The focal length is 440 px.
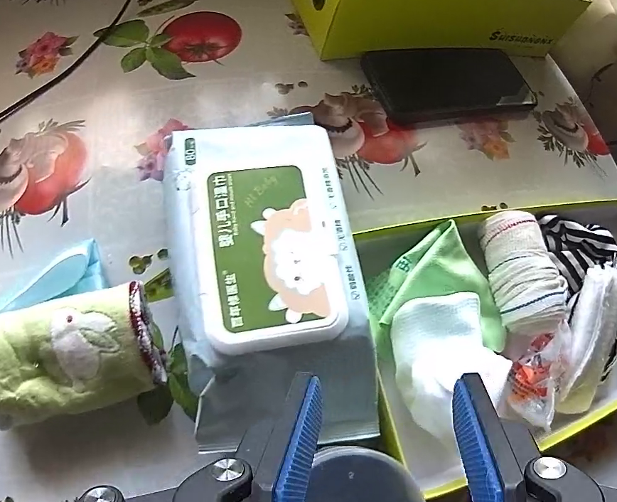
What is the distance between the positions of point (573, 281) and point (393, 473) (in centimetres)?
20.2

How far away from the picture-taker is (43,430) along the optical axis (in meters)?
0.21

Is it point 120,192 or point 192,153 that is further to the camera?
point 120,192

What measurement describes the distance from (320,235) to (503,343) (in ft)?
0.48

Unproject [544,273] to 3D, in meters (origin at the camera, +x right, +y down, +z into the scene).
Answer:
(0.143, 0.013, 0.239)

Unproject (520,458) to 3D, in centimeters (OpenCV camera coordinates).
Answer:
(4.3, 4.3, 7.6)

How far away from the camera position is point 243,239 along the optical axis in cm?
19.9

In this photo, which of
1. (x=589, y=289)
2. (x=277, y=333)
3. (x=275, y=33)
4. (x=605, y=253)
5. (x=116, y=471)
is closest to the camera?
(x=277, y=333)

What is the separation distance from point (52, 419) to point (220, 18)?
330 millimetres

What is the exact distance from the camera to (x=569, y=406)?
235 mm

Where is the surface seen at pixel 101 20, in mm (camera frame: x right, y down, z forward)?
(-194, -204, 322)

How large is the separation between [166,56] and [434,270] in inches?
10.38

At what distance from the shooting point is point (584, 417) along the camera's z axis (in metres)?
0.24

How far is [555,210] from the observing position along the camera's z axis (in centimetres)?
28.6

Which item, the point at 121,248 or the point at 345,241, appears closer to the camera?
the point at 345,241

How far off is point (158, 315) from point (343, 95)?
0.696ft

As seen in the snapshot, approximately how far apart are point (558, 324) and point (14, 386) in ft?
1.02

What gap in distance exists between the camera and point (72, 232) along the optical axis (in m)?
0.25

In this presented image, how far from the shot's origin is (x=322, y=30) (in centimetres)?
31.8

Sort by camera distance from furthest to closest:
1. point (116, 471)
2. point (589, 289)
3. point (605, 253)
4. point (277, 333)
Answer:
point (605, 253) → point (589, 289) → point (116, 471) → point (277, 333)

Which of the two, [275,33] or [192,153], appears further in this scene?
[275,33]

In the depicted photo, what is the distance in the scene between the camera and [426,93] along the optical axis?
332 millimetres

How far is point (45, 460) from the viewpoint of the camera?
0.20 metres
